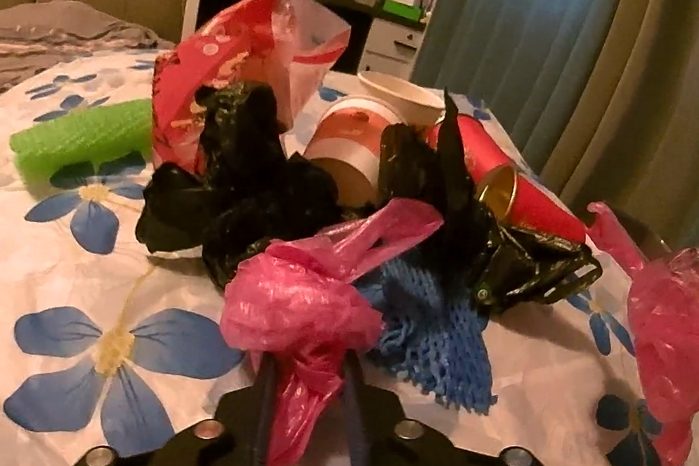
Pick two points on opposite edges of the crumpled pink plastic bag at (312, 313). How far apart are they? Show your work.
Real span ≈ 5.6 cm
Opposite edges: (238, 264), (367, 349)
Apparent span = √((367 − 238)² + (349 − 264)²) = 154 px
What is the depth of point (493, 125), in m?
0.564
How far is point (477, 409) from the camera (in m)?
0.149
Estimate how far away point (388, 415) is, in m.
0.086
